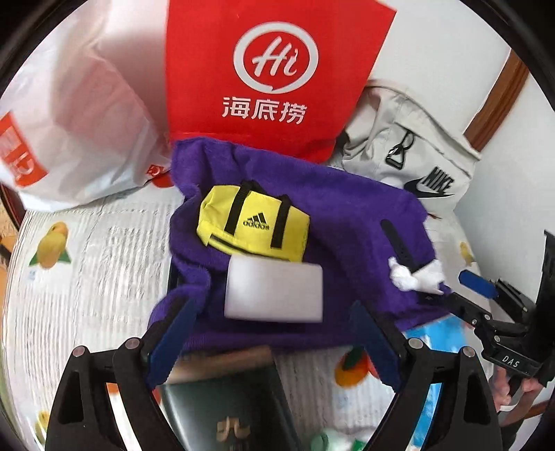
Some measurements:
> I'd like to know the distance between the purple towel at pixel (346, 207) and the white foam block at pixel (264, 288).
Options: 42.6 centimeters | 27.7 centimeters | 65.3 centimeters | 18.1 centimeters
18.1 centimeters
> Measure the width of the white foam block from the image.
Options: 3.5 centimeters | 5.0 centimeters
5.0 centimeters
